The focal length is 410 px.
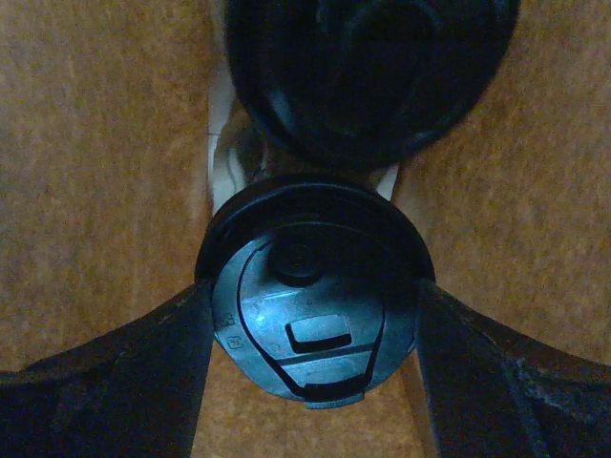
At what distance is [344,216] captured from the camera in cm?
11.5

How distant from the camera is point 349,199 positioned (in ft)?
0.39

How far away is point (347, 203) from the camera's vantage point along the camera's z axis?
118 millimetres

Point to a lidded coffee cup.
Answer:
(312, 329)

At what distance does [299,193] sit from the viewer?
11.6 centimetres

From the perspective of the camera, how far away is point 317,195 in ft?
0.38
